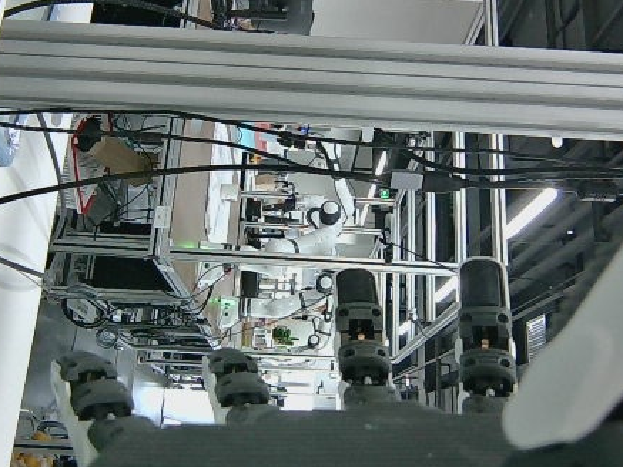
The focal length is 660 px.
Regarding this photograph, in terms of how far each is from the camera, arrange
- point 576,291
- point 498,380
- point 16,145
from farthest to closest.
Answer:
point 16,145
point 498,380
point 576,291

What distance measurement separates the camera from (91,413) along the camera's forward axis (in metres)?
0.18

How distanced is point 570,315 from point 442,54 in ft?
1.45

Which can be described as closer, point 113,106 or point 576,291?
point 576,291

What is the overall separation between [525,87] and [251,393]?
368 mm

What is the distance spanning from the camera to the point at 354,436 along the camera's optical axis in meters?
0.10

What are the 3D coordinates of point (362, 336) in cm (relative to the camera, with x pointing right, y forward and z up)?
(1.8, 23.3, -3.6)

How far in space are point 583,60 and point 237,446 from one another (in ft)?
1.61

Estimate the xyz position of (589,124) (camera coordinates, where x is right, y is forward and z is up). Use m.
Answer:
(0.211, 0.503, 0.083)

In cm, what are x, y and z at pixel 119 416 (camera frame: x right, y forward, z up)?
(-5.3, 18.1, -5.0)

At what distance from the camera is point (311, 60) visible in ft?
1.62

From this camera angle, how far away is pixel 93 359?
201 mm

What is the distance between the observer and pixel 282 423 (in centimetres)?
10.4

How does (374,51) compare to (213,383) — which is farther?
(374,51)

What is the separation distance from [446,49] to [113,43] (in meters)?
0.25

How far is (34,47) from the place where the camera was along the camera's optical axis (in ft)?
1.62

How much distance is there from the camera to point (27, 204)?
109.6cm

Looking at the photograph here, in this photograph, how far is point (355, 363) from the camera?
0.22 metres

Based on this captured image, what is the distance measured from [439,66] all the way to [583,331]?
439 millimetres

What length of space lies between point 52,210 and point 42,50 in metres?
0.78

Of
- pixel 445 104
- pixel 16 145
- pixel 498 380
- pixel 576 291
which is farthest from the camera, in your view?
pixel 16 145

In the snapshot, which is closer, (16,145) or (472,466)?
(472,466)

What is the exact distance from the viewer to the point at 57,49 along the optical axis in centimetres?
49.5
